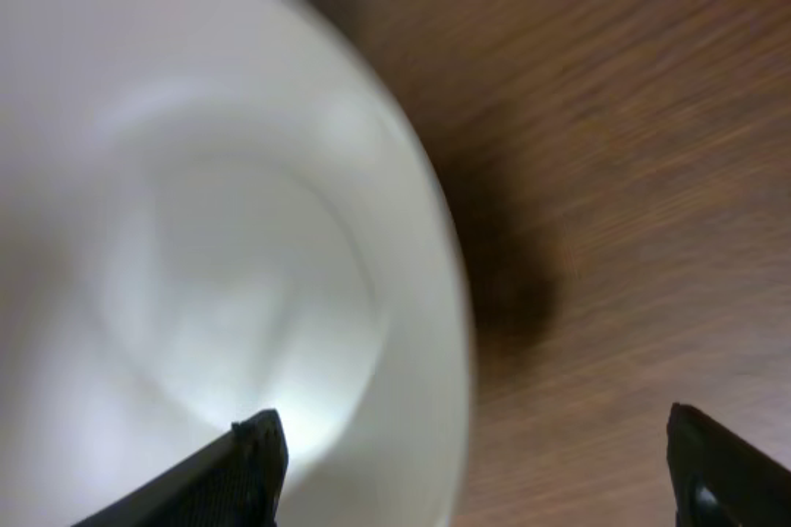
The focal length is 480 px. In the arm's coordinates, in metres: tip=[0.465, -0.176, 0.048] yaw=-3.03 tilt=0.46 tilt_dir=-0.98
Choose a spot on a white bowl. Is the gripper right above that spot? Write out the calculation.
White bowl: at (232, 284)
Spot straight below the gripper: (503, 372)
Gap right in the image ≈ -0.097 m
Gap up in the image ≈ 0.025 m
Image right, in the arm's axes = (cos(yaw), sin(yaw)) = (cos(-3.03), sin(-3.03)) = (-0.994, -0.111)
Image up, in the arm's axes = (-sin(yaw), cos(yaw)) = (0.111, -0.994)
Move = gap right * image right + gap up * image up = -0.097 * (-0.994, -0.111) + 0.025 * (0.111, -0.994) = (0.099, -0.014) m
Target = tip + move = (0.465, -0.176) + (0.099, -0.014) = (0.564, -0.190) m
Distance to move = sqrt(0.099^2 + (-0.014)^2) = 0.100 m
Lined up (within 0.02 m)? 0.100 >= 0.02, so no
